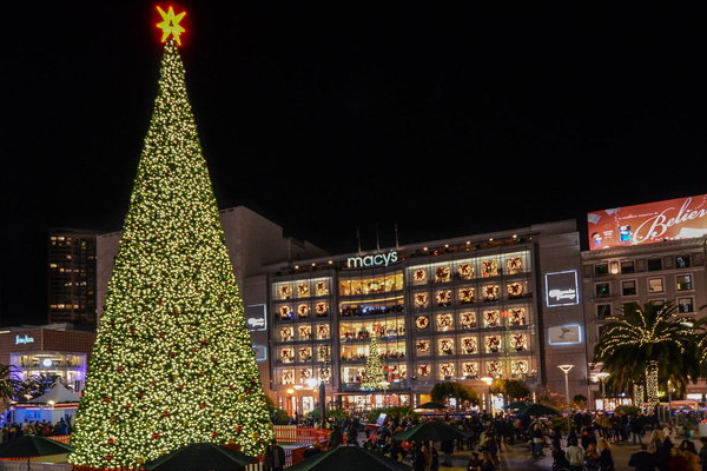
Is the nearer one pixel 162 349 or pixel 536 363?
pixel 162 349

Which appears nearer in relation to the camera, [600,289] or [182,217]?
[182,217]

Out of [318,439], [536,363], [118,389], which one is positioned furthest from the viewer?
[536,363]

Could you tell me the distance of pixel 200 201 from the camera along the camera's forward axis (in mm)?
22326

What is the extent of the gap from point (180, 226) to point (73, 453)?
7.08 meters

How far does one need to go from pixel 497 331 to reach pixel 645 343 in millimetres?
35254

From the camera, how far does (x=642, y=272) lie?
245ft

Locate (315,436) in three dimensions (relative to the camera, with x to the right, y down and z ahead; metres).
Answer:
(-1.73, 9.02, 33.04)

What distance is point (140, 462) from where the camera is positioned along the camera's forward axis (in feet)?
65.6

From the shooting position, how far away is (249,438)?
71.5ft

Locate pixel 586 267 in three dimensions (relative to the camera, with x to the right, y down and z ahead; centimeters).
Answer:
(2413, 336, 7697)

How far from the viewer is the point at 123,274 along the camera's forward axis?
69.4 feet

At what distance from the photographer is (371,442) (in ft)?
93.1

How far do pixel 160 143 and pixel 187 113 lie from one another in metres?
1.47

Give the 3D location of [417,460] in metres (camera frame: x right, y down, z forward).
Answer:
(1.75, 6.18, 20.22)

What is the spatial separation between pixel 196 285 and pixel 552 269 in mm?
60863

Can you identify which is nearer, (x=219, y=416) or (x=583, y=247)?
(x=219, y=416)

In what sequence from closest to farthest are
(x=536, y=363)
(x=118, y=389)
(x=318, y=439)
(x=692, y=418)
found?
(x=118, y=389), (x=318, y=439), (x=692, y=418), (x=536, y=363)

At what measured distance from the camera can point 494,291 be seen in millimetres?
79433

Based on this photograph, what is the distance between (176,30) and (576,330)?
199 feet

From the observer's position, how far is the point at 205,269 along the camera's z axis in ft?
71.9

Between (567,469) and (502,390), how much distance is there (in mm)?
45266

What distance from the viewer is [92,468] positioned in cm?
2005
